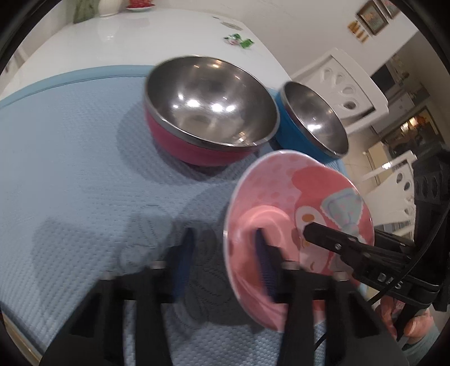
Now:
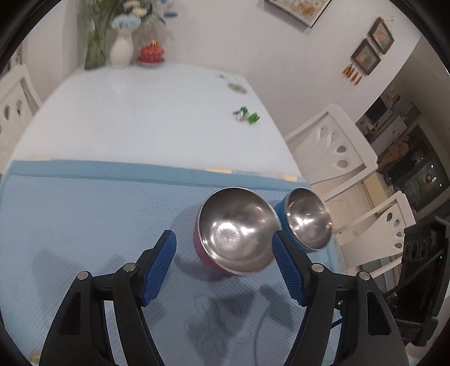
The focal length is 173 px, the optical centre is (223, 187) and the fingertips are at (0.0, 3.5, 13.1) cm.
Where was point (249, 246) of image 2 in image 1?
[231, 127]
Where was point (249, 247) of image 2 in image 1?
[231, 128]
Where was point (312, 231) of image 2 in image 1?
[321, 139]
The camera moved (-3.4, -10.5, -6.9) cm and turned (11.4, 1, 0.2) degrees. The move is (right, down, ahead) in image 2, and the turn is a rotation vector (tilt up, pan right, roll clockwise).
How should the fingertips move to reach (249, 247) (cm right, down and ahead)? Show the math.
In image 1: (231, 128)
Lens distortion: small
Corrected for the turn = (231, 128) rotated by (-11.4, -1, -0.2) degrees = (228, 164)
Disparity in y = 164 - 247 = -83 px
Pixels from centre = 164 - 187 = -23 px
Depth = (focal length * move down - pixels from centre * move ahead) / disparity = (173 * (-10.5) - (-23) * (-6.9)) / (-83) = (-1816.5 - 158.7) / (-83) = -1975.2 / (-83) = 23.8 cm
Right of the camera ~ 3.8 cm
Down from the camera ~ 8.6 cm
From the fingertips = (right, down, depth) - fingertips = (3.8, 8.6, 23.8) - (0.0, 3.5, 13.1) = (3.8, 5.1, 10.7) cm
Would closing now pinch that exact spot? no
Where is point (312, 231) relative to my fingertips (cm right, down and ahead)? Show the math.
In image 1: (321, 139)
Lens distortion: too large to triangulate
Estimated depth ~ 28.9 cm
Right of the camera ~ 16.7 cm
Down from the camera ~ 8.1 cm
From the fingertips = (right, down, depth) - fingertips = (16.7, 8.1, 28.9) - (0.0, 3.5, 13.1) = (16.7, 4.6, 15.8) cm
Would closing now pinch that exact spot? no
